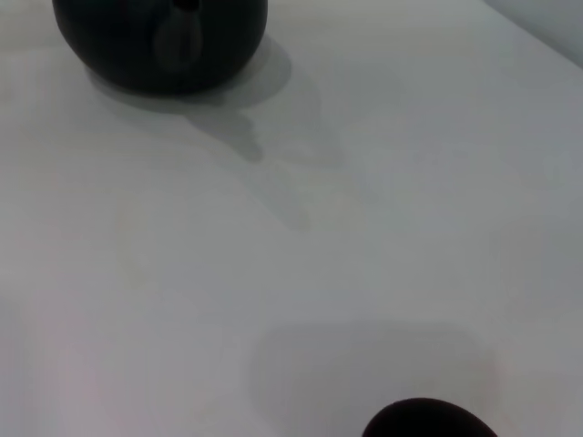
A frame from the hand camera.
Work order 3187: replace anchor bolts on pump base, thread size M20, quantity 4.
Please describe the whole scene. A dark, glossy, rounded object sits at the top left on a plain pale surface, casting soft shadows. Another dark, curved shape pokes in at the bottom edge, right of centre. The rest of the surface is mostly empty.
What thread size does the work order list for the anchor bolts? The work order lists thread size M20.
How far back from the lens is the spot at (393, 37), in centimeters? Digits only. 44.0
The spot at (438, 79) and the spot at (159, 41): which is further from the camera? spot at (438, 79)
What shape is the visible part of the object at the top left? Rounded, like the lower part of a bowl.
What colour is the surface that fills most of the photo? The surface is a pale greyish white.
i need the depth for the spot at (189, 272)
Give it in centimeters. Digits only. 25.7
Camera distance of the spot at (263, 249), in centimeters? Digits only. 27.1
